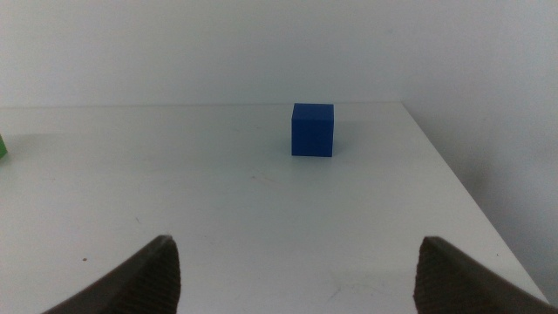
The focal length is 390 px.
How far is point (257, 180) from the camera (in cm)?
44.7
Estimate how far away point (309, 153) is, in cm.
48.9
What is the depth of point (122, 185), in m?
0.443
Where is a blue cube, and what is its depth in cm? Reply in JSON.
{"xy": [311, 129], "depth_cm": 46.8}
